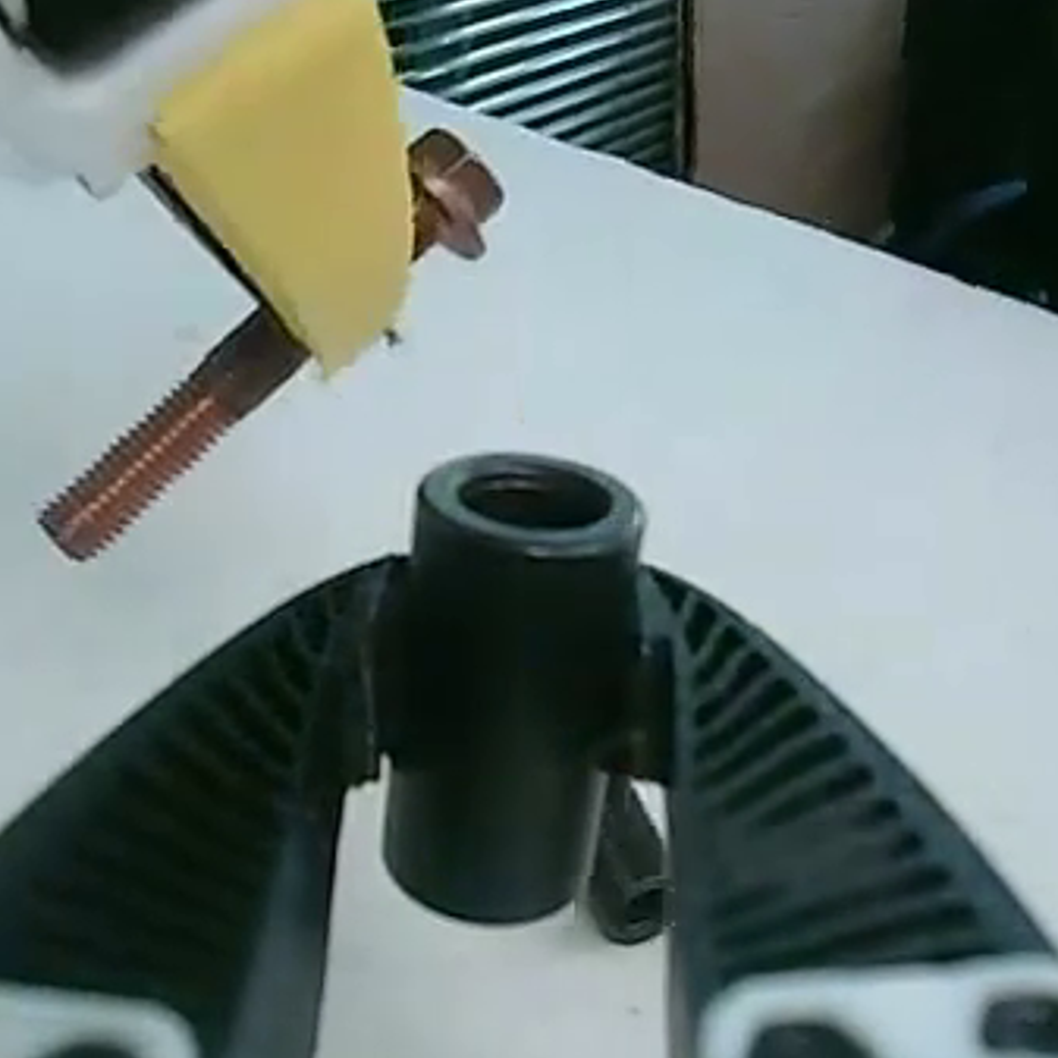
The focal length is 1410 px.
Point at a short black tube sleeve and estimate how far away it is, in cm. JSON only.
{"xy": [519, 701], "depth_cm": 12.4}
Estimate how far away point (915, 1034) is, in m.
0.077
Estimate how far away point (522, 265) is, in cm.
49.4
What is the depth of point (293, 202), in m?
0.156
